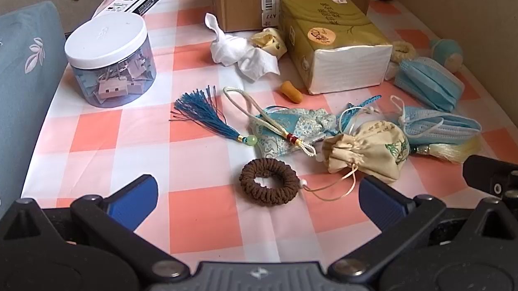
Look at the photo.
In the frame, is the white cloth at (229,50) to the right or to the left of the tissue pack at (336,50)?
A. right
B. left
B.
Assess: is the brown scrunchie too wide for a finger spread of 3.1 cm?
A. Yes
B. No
A.
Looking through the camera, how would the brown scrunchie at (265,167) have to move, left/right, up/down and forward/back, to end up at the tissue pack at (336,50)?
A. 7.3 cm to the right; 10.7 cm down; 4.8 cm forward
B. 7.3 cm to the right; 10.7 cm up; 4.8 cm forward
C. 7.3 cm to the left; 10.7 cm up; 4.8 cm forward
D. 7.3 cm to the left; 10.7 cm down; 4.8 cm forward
B.
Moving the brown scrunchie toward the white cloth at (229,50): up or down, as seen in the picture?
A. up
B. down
A.
